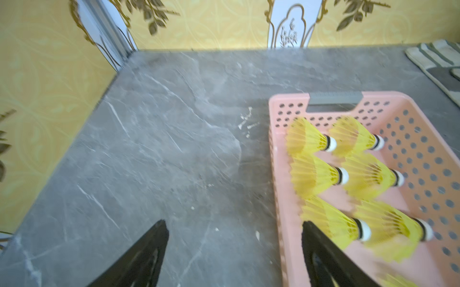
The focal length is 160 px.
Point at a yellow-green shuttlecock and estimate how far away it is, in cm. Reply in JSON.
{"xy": [355, 140], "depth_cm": 25.3}
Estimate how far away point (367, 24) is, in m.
0.435
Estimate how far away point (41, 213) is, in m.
0.268
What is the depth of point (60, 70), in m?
0.366
